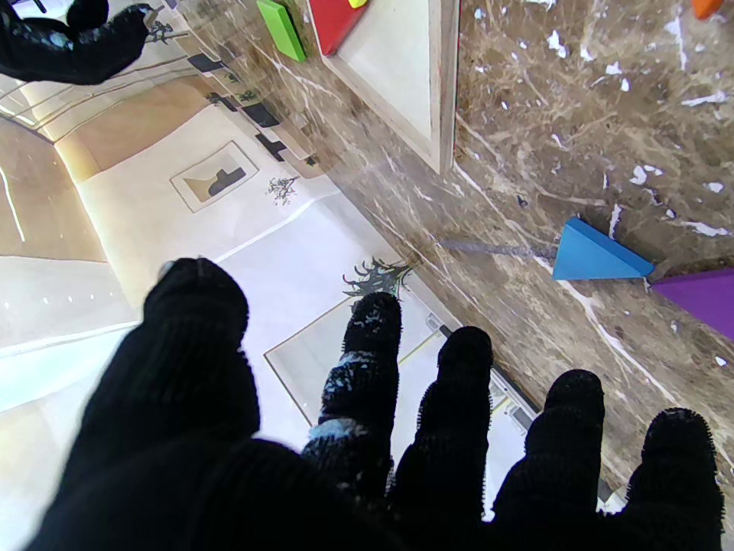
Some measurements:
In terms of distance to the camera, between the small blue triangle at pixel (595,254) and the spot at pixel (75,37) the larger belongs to the spot at pixel (75,37).
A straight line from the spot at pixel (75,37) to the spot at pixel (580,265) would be 32.8 cm long.
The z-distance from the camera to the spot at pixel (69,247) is 63.2 cm.
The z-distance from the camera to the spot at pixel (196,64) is 83.3 cm.
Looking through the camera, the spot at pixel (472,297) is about 39.1 cm away.
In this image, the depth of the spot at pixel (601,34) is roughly 14.2 cm.
